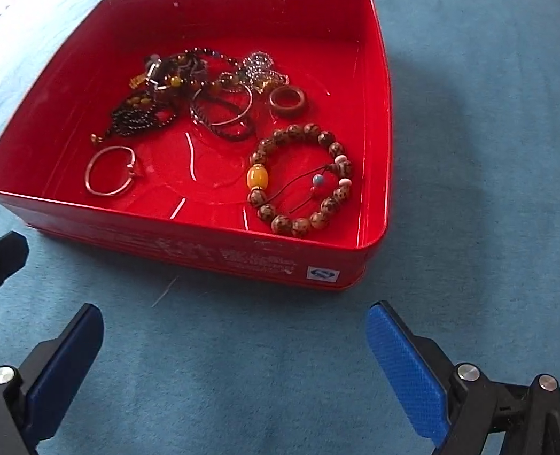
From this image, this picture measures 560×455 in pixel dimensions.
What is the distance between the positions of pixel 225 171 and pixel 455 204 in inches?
6.15

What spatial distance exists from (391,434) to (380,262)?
10.0 cm

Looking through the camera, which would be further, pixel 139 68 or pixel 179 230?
pixel 139 68

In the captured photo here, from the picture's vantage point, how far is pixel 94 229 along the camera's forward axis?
0.158 meters

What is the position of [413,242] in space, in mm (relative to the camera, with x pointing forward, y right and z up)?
(189, 82, -10)

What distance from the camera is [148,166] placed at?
221 mm

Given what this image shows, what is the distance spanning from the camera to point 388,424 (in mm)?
150

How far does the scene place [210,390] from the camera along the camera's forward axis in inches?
6.39

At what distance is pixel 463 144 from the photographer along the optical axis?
0.699 ft

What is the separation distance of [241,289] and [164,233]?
62 mm

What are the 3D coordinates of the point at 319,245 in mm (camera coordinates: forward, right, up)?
(122, 15, -7)

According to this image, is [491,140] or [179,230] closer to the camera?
[179,230]

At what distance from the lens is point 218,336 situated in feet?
0.571

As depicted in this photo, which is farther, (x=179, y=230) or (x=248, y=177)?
(x=248, y=177)

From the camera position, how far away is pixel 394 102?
0.230 m

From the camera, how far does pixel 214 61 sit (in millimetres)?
259

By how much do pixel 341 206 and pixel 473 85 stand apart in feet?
0.589
